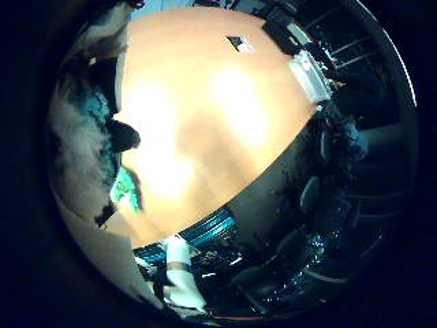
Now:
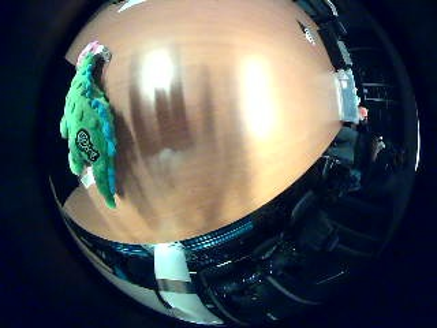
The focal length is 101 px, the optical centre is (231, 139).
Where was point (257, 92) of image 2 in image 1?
[190, 136]
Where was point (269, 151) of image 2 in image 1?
[212, 166]
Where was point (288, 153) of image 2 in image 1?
[233, 162]
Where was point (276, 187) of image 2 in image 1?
[233, 188]
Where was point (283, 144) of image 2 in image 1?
[224, 158]
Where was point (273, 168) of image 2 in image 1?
[222, 176]
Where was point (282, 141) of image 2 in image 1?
[222, 157]
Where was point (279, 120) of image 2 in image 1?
[213, 145]
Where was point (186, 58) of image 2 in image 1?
[148, 136]
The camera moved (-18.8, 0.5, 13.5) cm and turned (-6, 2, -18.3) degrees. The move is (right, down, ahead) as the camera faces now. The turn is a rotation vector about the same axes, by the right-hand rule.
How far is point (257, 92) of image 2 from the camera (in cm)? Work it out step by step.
In image 1: (190, 136)
Lens distortion: small
Corrected for the turn = (190, 136) rotated by (6, -2, 18.3) degrees = (190, 112)
Parallax in x = 190 - 257 = -67 px
Pixels from centre = 190 - 231 = -41 px
Depth = (focal length * move right - pixels from centre * move ahead) / parallax = (101 * (-18.8) - (-41) * 13.5) / (-67) = (-1898.8 - (-553.5)) / (-67) = -1345.3 / (-67) = 20.1 cm
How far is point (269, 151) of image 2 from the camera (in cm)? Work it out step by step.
In image 1: (212, 166)
Lens distortion: small
Corrected for the turn = (212, 166) rotated by (6, -2, 18.3) degrees = (203, 148)
Parallax in x = 203 - 269 = -66 px
Pixels from centre = 203 - 231 = -28 px
Depth = (focal length * move right - pixels from centre * move ahead) / parallax = (101 * (-18.8) - (-28) * 13.5) / (-66) = (-1898.8 - (-378)) / (-66) = -1520.8 / (-66) = 23.0 cm
